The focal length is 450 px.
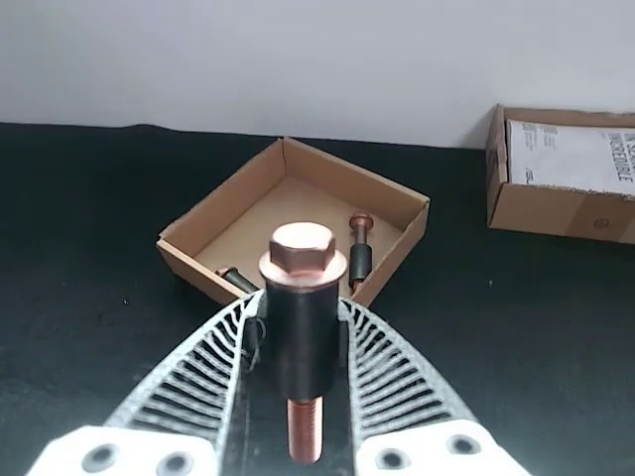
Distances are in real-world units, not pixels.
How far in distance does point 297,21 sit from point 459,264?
0.879ft

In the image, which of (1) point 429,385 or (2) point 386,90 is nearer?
(1) point 429,385

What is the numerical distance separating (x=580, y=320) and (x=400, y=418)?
0.965ft

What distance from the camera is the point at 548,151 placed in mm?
407

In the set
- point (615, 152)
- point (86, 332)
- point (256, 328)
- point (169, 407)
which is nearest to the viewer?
point (169, 407)

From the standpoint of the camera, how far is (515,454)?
26.8 cm

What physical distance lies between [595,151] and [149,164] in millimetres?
445

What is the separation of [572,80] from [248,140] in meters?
0.334

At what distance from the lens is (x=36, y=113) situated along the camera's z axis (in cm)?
56.4

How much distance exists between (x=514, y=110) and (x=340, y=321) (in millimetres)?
392

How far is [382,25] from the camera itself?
0.407 m

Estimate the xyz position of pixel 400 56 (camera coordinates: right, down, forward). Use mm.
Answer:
(67, -173, 425)

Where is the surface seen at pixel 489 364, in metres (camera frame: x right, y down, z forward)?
(0.110, 0.087, 0.308)

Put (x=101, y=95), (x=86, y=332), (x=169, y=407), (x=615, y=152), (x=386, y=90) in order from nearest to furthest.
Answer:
(x=169, y=407), (x=86, y=332), (x=615, y=152), (x=386, y=90), (x=101, y=95)

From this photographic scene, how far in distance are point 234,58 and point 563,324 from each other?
386 millimetres

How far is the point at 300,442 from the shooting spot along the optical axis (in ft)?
0.467

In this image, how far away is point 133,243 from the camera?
0.410m

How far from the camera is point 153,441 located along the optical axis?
0.243 feet

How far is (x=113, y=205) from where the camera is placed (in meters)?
0.449

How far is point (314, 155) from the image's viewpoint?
0.419m

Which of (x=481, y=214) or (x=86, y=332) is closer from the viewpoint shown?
(x=86, y=332)

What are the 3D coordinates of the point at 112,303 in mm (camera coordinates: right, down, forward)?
(-176, 53, 364)
